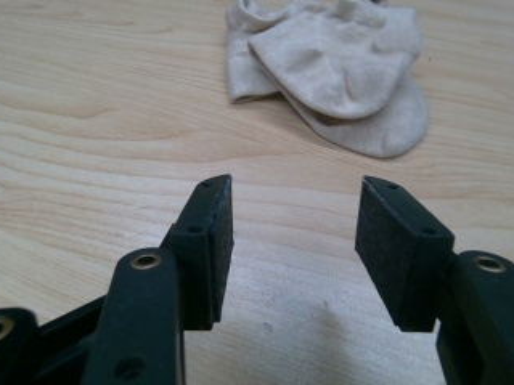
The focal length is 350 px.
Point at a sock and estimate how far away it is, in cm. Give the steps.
Pixel: (338, 53)
Edge pixels: (284, 88), (415, 23)
Size in pixels = sqrt((415 - 284)**2 + (88 - 23)**2) = 146 px
Actual size ~ 7.4 cm
Distance from the camera = focal length * actual size / size in pixels = 350 * 7.4 / 146 = 17.7 cm
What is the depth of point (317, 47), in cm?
18.4
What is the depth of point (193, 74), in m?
0.22
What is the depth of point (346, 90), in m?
0.17
